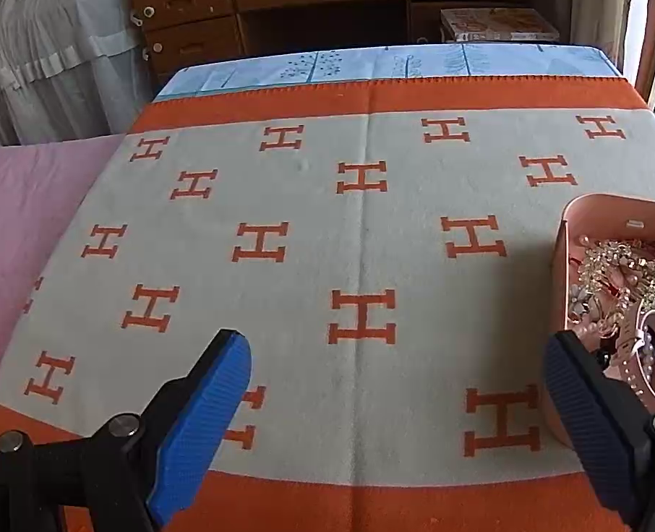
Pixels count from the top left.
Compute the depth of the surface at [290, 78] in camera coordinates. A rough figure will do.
56 cm
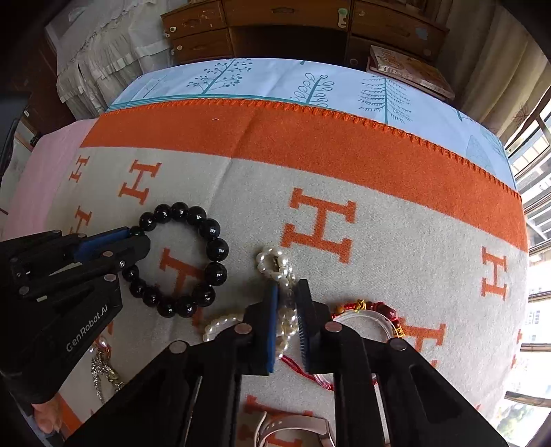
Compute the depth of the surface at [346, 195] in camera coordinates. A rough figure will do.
14 cm
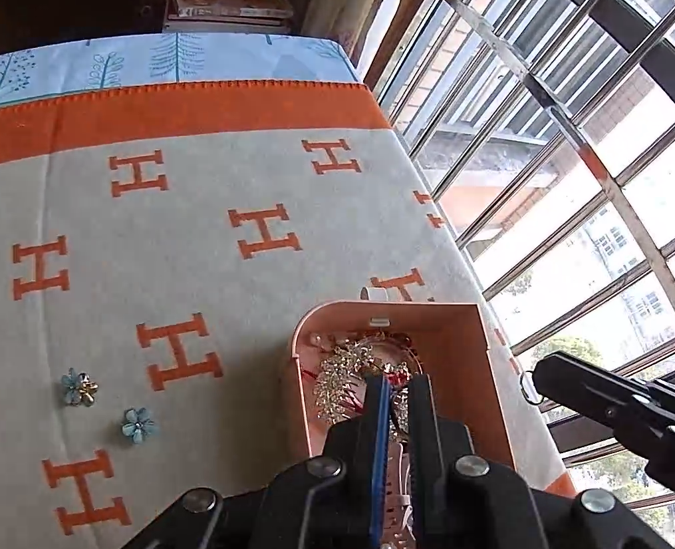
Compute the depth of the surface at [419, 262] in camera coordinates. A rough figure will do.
34 cm
